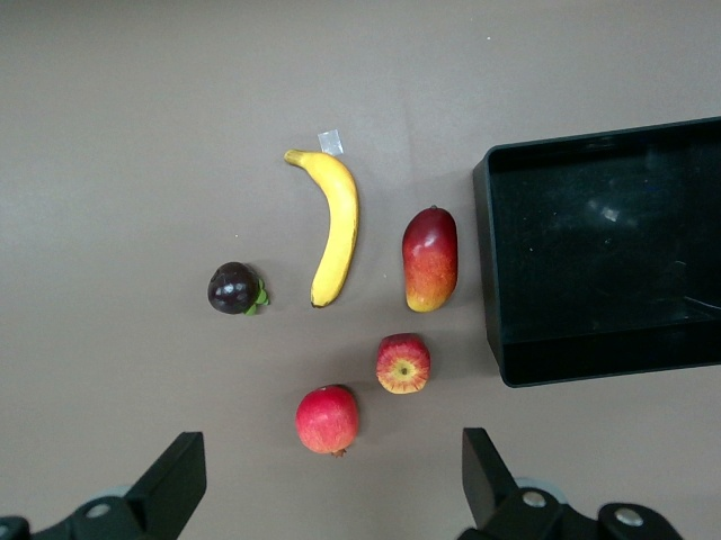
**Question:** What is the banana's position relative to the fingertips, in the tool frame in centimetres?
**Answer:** left by 2.9 / up by 14.7 / forward by 34.6

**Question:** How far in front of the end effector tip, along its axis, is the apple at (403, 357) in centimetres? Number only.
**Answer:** 32.9

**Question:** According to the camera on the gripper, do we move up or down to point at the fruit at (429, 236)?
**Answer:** up

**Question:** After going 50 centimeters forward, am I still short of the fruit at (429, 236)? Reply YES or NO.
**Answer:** NO

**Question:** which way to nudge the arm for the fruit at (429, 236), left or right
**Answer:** right

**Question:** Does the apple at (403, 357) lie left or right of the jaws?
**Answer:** right

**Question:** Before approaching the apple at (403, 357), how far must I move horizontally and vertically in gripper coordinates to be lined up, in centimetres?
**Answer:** right by 5.5 / down by 6.1

